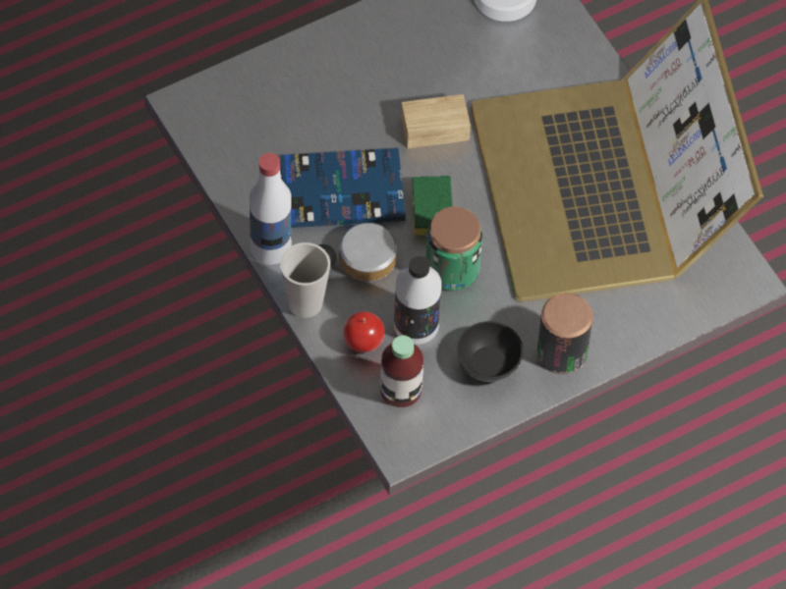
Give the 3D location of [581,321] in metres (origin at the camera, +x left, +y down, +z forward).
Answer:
(-0.269, 0.039, 5.010)

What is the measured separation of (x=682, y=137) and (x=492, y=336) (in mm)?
417

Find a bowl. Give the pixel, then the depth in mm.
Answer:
[489, 350], 5105 mm

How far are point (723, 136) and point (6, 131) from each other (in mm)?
1771

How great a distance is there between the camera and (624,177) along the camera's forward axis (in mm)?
5255

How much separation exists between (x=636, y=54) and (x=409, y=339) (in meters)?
1.705

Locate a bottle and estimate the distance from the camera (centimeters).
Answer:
[418,301], 501.2 centimeters

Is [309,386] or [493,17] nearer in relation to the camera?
[493,17]

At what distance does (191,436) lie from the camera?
6098 mm

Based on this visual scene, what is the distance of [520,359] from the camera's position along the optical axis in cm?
505.9

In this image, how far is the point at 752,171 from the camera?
503.8 cm

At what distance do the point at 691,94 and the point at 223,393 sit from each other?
4.245 ft

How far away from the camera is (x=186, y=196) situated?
6.353 m

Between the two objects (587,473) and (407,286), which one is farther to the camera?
(587,473)

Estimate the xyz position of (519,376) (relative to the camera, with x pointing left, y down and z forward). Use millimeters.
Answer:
(-183, 119, 5088)

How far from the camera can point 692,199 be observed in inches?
202.91

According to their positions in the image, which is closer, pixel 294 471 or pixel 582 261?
pixel 582 261

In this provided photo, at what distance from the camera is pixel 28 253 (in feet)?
20.614

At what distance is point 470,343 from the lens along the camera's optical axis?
5098 mm
